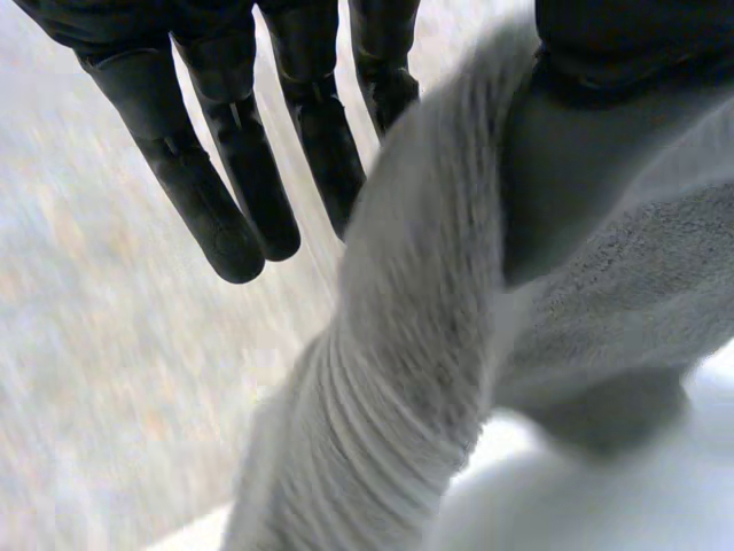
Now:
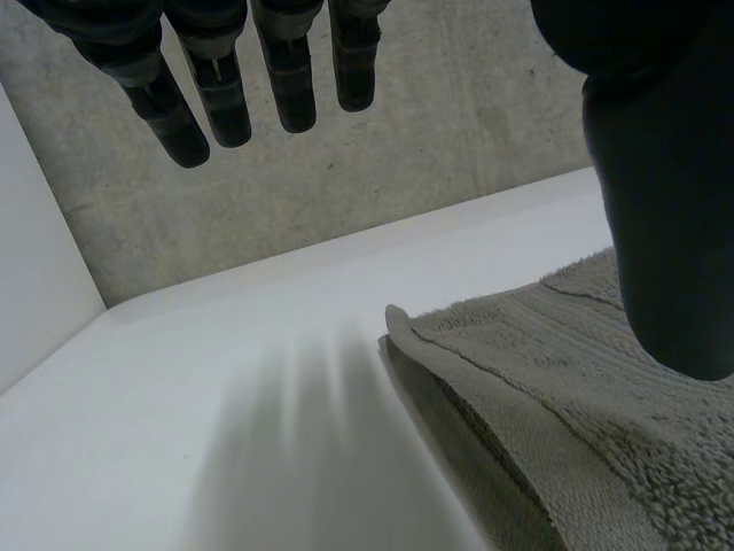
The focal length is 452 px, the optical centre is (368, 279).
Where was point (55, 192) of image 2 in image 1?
out of view
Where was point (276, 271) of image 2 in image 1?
out of view
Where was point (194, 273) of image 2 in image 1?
out of view
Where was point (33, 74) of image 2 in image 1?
out of view
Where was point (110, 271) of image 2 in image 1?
out of view
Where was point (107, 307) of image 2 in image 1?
out of view
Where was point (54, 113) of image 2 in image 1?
out of view
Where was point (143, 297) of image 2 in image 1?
out of view
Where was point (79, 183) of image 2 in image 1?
out of view
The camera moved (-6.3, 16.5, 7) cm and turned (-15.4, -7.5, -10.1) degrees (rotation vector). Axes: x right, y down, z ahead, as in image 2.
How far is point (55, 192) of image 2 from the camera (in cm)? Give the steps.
In image 1: out of view, so can't triangulate
Depth by eye ≈ 59.3 cm
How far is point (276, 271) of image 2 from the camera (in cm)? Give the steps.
In image 1: out of view, so can't triangulate
Depth by eye ≈ 55.2 cm
